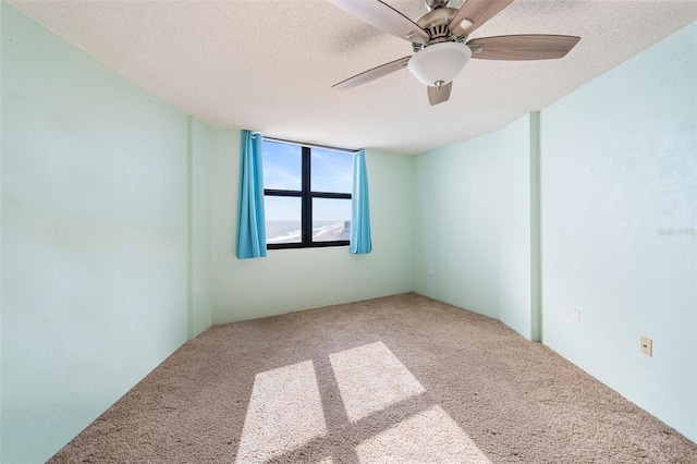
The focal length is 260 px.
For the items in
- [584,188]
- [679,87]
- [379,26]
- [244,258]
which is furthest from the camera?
[244,258]

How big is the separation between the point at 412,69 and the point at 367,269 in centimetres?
288

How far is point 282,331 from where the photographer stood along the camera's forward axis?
2688mm

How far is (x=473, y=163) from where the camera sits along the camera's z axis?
10.5 feet

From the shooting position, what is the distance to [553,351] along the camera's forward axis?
7.28ft

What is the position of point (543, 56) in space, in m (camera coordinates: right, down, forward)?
(0.91, -0.82, 1.23)

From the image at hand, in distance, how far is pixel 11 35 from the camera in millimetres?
1160

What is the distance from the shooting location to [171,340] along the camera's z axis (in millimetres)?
2201

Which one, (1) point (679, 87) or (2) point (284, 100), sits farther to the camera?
(2) point (284, 100)

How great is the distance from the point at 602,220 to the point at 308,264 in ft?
9.09

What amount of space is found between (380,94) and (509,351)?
235cm

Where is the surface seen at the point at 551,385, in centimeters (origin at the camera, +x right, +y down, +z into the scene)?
(136, 102, 176)

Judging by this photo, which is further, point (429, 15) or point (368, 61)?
point (368, 61)

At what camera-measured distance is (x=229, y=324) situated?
286 cm

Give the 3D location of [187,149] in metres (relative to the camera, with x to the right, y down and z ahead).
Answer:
(-1.50, -0.77, 2.46)

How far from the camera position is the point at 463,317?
304 cm

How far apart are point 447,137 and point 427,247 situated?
1539 mm

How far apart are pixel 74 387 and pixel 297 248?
2.16m

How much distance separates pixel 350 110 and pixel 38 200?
2.04 meters

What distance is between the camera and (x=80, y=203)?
144 cm

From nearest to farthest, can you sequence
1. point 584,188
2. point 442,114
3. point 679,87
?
1. point 679,87
2. point 584,188
3. point 442,114

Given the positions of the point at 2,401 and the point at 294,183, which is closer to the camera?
the point at 2,401

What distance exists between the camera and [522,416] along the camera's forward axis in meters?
1.47
